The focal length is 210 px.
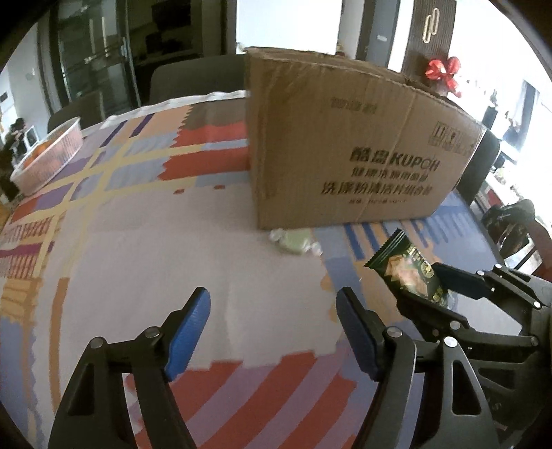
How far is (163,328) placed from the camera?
7.4cm

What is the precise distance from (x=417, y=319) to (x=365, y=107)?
13.7 cm

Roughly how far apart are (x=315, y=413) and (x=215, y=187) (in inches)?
9.69

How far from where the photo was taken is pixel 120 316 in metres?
0.14

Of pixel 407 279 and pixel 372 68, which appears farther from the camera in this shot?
pixel 372 68

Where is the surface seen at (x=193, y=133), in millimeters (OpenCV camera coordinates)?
(-142, -180, 326)

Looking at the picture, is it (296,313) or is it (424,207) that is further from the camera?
(424,207)

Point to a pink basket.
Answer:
(52, 154)

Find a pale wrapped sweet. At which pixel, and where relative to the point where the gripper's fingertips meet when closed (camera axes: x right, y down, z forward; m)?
(293, 240), offset (0.018, -0.030, 0.057)

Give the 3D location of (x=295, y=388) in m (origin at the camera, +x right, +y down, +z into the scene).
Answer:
(0.016, 0.110, 0.122)

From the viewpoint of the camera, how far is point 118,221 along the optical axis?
0.20 m

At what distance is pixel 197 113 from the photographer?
1.277ft

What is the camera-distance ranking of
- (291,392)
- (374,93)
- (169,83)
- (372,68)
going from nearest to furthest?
(374,93) → (291,392) → (372,68) → (169,83)

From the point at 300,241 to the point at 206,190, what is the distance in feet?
0.41

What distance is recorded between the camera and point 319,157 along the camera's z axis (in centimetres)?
13.7

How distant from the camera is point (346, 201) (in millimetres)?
179

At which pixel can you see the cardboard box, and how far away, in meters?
[348,155], 0.137 meters

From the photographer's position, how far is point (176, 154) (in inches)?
11.15

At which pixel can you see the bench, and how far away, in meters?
(138, 242), 0.188 meters

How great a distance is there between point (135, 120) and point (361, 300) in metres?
0.60

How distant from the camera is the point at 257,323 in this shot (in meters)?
0.15
